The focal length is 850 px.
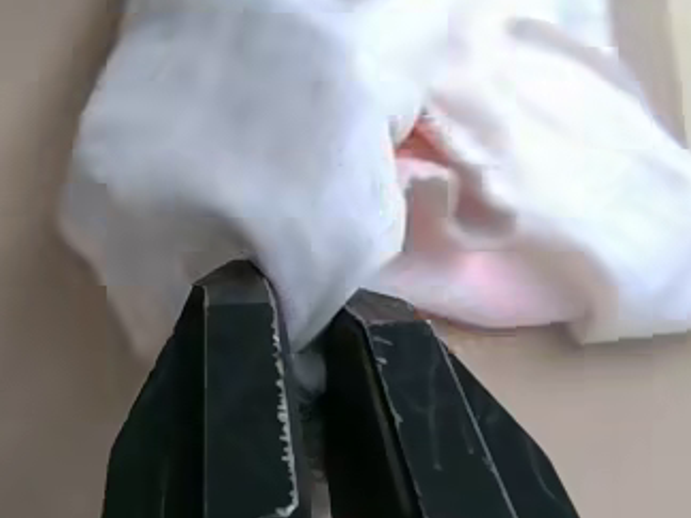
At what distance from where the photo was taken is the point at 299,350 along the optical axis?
8.3cm

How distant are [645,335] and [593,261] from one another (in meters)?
0.04

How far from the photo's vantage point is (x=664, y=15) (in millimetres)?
368

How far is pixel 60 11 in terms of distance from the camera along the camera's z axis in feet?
0.62

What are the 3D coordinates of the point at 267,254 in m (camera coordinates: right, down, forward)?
(-0.008, 0.000, 0.087)

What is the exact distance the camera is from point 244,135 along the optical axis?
9.8 centimetres

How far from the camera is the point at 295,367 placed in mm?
82

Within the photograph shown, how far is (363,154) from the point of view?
0.300ft

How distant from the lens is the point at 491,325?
0.22m

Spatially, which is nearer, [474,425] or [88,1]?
[474,425]

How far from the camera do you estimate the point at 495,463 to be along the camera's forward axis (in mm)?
66

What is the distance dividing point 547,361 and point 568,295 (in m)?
0.02

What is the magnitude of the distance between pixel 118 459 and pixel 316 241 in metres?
0.03

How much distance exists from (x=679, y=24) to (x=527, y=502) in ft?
1.17

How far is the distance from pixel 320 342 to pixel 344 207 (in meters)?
0.01

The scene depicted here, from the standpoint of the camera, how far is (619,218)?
0.744 ft

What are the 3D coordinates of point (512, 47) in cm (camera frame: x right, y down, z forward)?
(4.2, -5.3, 21.7)

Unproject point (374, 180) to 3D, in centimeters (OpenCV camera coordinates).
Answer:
(0.3, -0.8, 9.1)
